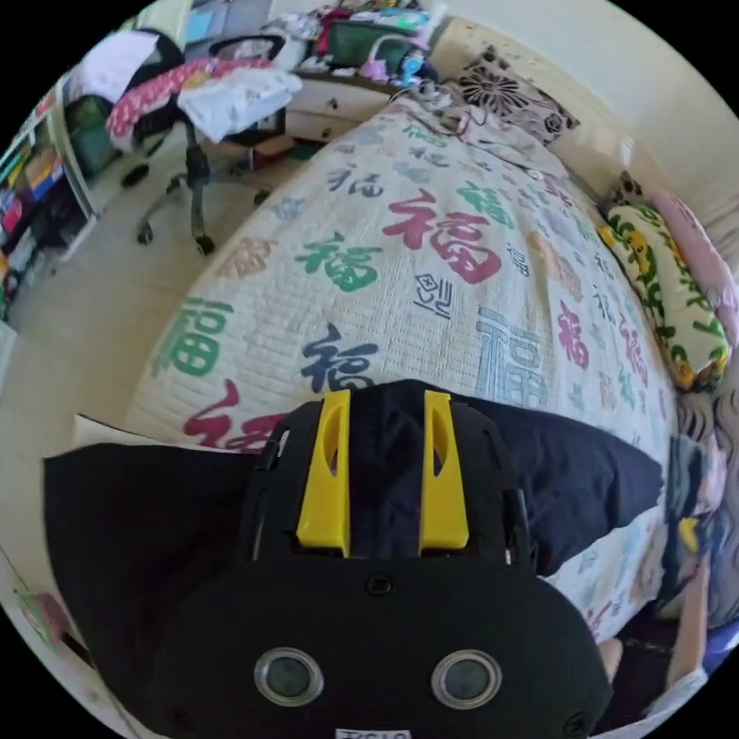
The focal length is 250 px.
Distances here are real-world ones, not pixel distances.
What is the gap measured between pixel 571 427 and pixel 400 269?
0.316 meters

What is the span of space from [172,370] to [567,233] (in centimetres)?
89.5

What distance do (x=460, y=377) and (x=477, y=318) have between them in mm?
89

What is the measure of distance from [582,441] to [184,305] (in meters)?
0.532

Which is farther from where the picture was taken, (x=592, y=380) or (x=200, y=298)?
(x=592, y=380)

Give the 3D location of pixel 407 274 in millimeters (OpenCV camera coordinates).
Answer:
(45, -117, 294)

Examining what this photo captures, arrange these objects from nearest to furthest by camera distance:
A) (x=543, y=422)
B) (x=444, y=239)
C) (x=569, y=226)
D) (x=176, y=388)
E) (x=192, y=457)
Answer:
(x=192, y=457) < (x=176, y=388) < (x=543, y=422) < (x=444, y=239) < (x=569, y=226)

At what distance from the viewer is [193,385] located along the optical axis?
0.652ft

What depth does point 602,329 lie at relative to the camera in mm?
395

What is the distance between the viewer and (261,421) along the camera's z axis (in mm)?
205

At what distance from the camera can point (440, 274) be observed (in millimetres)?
308

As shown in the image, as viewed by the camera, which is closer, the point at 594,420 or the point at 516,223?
the point at 594,420

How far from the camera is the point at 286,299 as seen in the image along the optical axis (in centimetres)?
24.8

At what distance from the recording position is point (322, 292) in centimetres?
26.0

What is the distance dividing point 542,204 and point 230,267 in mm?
802

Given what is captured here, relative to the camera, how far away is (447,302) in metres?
0.294

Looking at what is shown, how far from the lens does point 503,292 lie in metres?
0.327

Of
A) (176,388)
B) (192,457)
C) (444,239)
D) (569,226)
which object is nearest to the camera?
(192,457)

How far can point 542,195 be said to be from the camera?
0.568 meters

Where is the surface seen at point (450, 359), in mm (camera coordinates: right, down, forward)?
(88, -12, 265)

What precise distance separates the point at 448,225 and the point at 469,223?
5.1 cm

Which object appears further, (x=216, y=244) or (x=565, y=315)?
(x=216, y=244)

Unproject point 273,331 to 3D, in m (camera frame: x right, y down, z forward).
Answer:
(-0.094, -0.038, 0.235)
